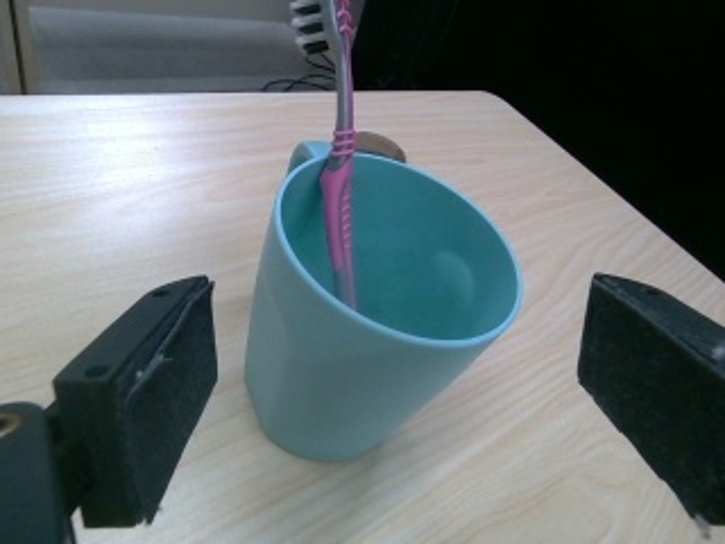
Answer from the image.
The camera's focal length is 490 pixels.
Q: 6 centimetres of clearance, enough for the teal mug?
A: No
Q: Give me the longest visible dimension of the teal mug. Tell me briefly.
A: 11.9 centimetres or so.
